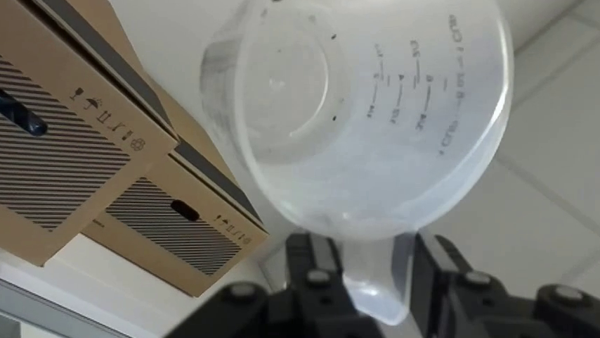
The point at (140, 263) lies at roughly 104.0 centimetres from the camera.
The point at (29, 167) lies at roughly 66.6 centimetres from the camera.
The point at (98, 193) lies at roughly 72.9 centimetres from the camera.
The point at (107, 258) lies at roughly 100.7 centimetres from the camera.
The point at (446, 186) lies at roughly 17.4 centimetres from the camera.
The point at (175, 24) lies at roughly 99.3 centimetres from the camera.
